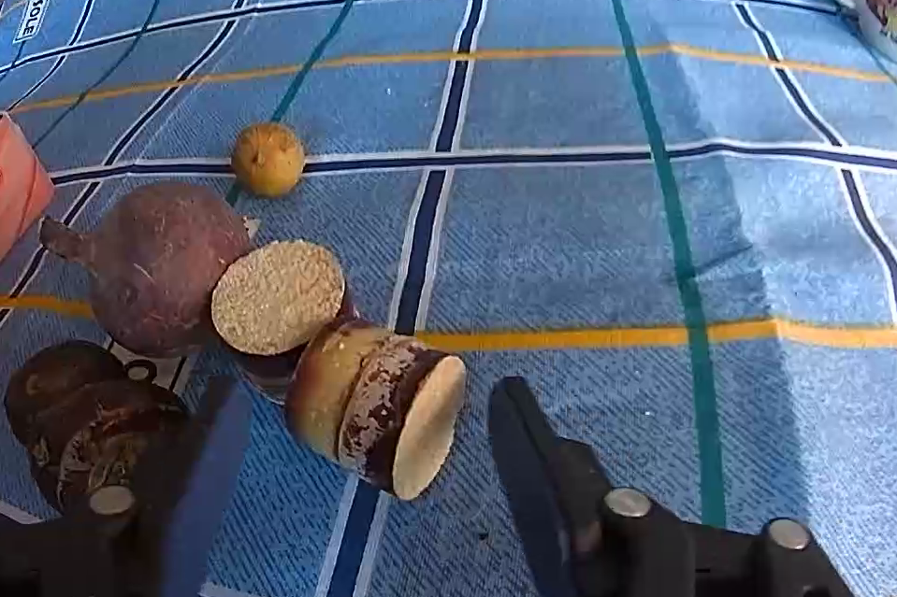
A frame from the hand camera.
- If the two were slid sideways, each keeping its distance from the camera, until they overlapped in the picture, which of the small yellow fruit located at column 269, row 157 or the cut stub would be partly hidden?
= the small yellow fruit
- If the cut stub and the small yellow fruit located at column 269, row 157 swapped places, would the cut stub end up closer to the camera than it is now?
= no
